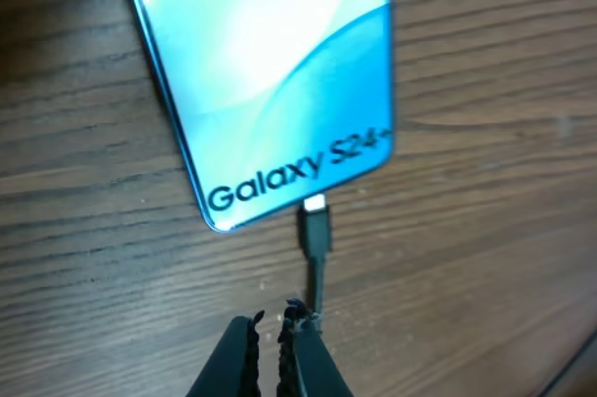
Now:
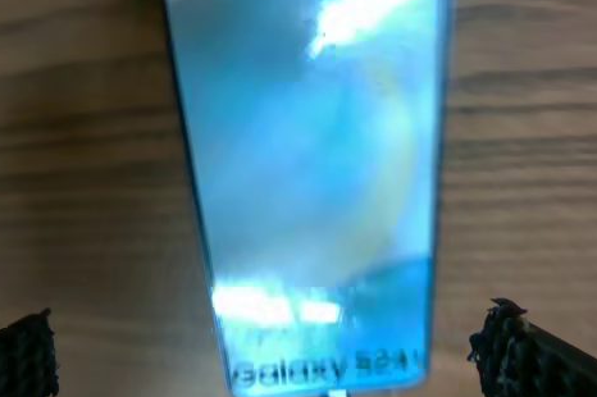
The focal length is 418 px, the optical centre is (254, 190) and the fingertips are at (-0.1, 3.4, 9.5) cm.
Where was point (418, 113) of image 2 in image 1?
out of view
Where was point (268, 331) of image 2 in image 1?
[238, 139]
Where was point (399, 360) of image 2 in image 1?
[368, 140]
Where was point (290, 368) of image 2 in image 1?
[267, 178]
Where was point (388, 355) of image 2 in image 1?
[360, 138]
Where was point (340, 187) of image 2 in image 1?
out of view
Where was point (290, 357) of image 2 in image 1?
[265, 168]
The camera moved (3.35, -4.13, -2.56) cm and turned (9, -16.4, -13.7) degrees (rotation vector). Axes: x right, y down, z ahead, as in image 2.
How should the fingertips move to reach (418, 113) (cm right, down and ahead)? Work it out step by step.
In image 1: out of view, so can't triangulate
Depth by eye ≈ 11.8 cm
Right of the camera = (x - centre x) × depth / focal length = (418 - 254) × 11.8 / 418 = 4.6 cm
Down from the camera = (y - centre y) × depth / focal length = (113 - 190) × 11.8 / 418 = -2.2 cm
Offset = (right, down, depth) - fingertips = (4.6, -2.2, 11.8) - (-0.1, 3.4, 9.5) = (4.7, -5.6, 2.3) cm
If I closed now, would that point be between the fingertips? no
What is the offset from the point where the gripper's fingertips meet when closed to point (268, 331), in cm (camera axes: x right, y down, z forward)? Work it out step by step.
In image 1: (238, 139)
Lens distortion: small
With the camera's turn undone = (238, 139) rotated by (-9, 16.4, 13.7) degrees = (364, 216)
Parallax in y = 216 - 331 = -115 px
Pixels from centre = 216 - 190 = 26 px
Depth = (focal length × move down - pixels from centre × move ahead) / parallax = (418 × (-4.13) - 26 × (-2.56)) / (-115) = (-1726.34 - (-66.56)) / (-115) = -1659.78 / (-115) = 14.4 cm
Right of the camera = (x - centre x) × depth / focal length = (268 - 254) × 14.4 / 418 = 0.5 cm
Down from the camera = (y - centre y) × depth / focal length = (331 - 190) × 14.4 / 418 = 4.9 cm
Offset = (right, down, depth) - fingertips = (0.5, 4.9, 14.4) - (-0.1, 3.4, 9.5) = (0.6, 1.5, 4.9) cm
If I closed now, would that point be between the fingertips? no
